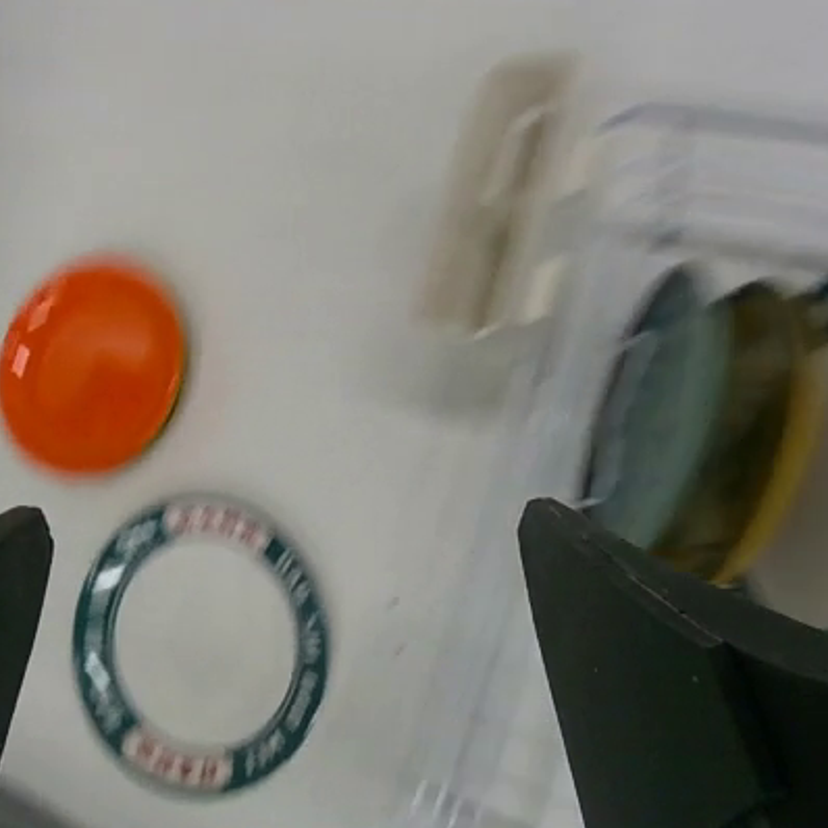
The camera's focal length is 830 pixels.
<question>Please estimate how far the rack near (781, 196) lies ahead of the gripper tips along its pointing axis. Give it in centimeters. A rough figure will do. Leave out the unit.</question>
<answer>28</answer>
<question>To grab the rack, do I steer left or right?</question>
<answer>right</answer>
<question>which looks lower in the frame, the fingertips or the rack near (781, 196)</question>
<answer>the fingertips</answer>
